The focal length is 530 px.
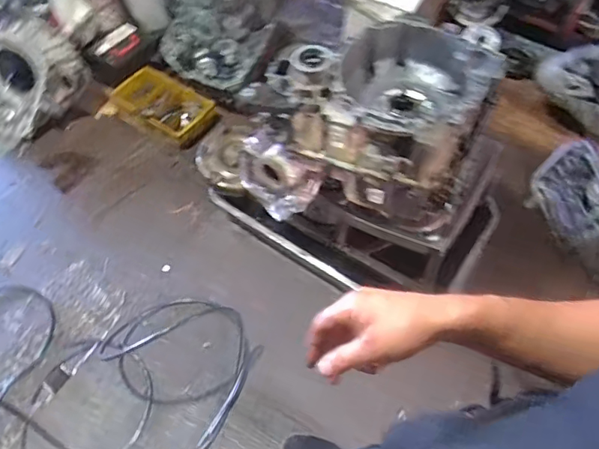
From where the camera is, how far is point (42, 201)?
1743 millimetres

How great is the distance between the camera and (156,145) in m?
1.95

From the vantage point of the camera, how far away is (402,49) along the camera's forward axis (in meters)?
1.20

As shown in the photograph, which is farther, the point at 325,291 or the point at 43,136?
the point at 43,136

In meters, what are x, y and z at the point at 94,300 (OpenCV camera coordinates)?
(-0.604, 0.223, 1.583)

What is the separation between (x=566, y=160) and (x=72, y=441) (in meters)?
1.65

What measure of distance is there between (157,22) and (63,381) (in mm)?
1248

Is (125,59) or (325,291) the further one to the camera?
(125,59)

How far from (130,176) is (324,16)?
979 mm

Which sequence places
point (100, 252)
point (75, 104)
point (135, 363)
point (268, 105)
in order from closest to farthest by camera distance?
point (268, 105), point (135, 363), point (100, 252), point (75, 104)

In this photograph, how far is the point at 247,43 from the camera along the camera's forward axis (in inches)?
71.66

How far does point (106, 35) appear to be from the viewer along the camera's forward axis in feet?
6.34

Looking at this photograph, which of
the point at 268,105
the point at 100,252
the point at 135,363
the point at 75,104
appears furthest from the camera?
the point at 75,104

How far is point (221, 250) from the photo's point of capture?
164.6 cm

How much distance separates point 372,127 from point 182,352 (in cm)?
85.0

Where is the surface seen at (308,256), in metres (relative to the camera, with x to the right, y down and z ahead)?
(0.026, 0.092, 1.514)

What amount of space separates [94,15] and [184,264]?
3.179 ft

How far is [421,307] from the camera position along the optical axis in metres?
0.49

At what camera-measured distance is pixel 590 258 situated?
1682 mm

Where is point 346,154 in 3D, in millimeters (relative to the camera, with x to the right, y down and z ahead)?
(102, -151, 1137)

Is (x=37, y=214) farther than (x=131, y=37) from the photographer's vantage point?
No

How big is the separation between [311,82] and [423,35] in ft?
0.94

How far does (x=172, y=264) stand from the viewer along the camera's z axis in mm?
1619
